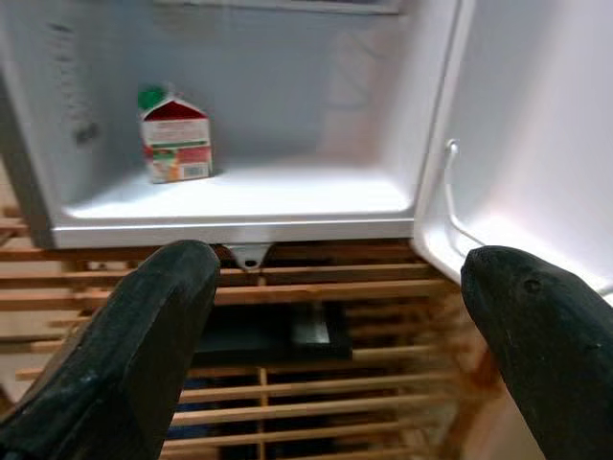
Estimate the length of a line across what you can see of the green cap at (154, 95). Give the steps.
Actual size ≈ 3.1 cm
Endpoints: (138, 103), (165, 90)
Size in the image = √((165 - 138)² + (103 - 90)²) = 30 px
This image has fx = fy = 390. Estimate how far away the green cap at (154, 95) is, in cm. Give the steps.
Depth = focal length · actual size / size in the image = 390 · 3.1 / 30 = 40.3 cm
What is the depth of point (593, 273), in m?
0.230
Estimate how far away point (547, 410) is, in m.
0.071
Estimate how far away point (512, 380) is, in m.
0.081
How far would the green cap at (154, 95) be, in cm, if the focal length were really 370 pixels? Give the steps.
Depth = focal length · actual size / size in the image = 370 · 3.1 / 30 = 38.2 cm
